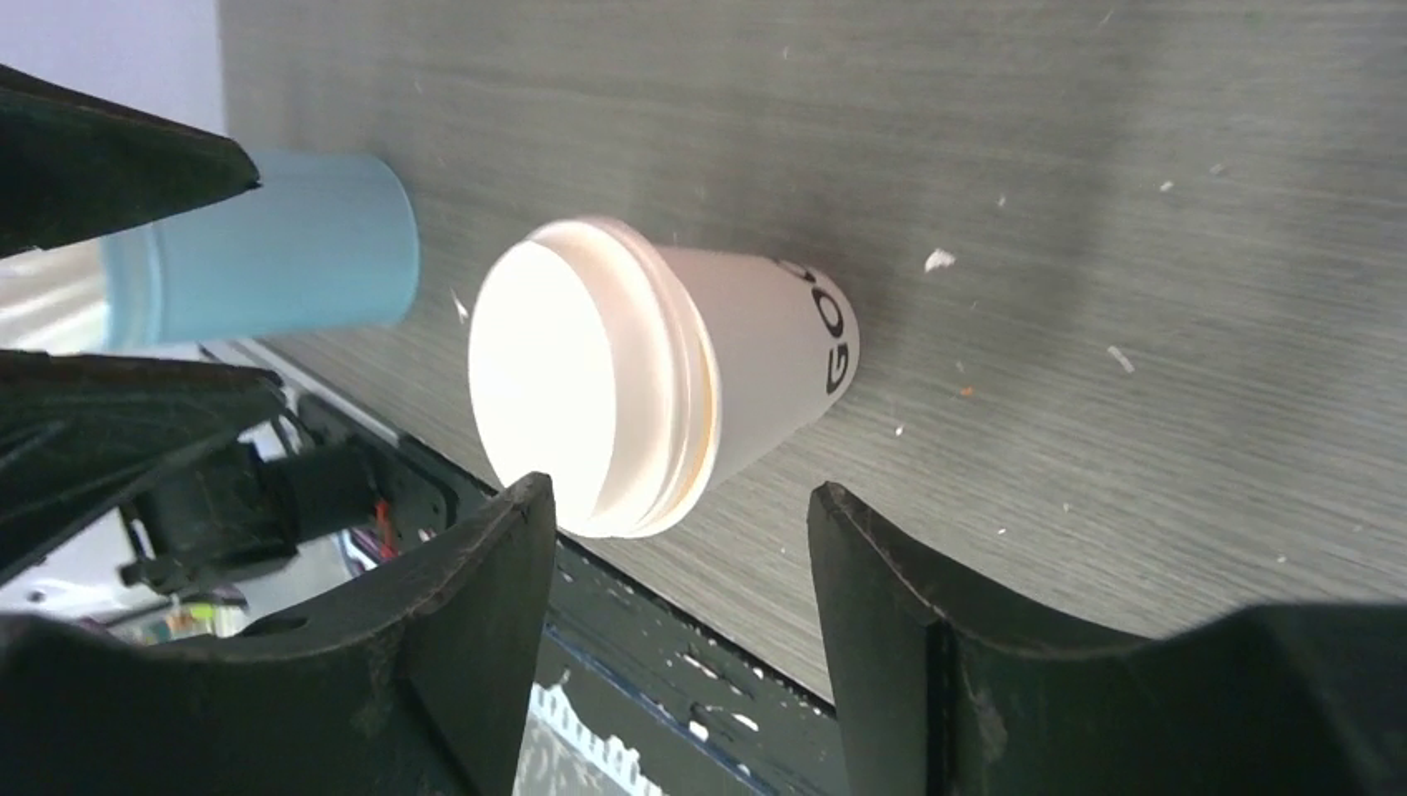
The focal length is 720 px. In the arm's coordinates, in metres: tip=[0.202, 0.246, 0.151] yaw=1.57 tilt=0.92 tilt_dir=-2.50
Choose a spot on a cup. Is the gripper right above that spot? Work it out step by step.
Cup: at (661, 355)
Going straight down, the gripper lands at: (929, 401)
Offset right in the image ≈ -0.022 m
Offset up in the image ≈ 0.025 m
Image right, in the arm's axes = (cos(yaw), sin(yaw)) = (cos(1.57), sin(1.57)) = (0.001, 1.000)
Image up, in the arm's axes = (-sin(yaw), cos(yaw)) = (-1.000, 0.001)
Move = offset right * image right + offset up * image up = -0.022 * (0.001, 1.000) + 0.025 * (-1.000, 0.001) = (-0.025, -0.022) m
Goal = tip + move = (0.202, 0.246) + (-0.025, -0.022) = (0.177, 0.224) m
Distance to move = sqrt((-0.025)^2 + (-0.022)^2) = 0.033 m
Lined up (within 0.02 m)? 0.033 >= 0.02, so no
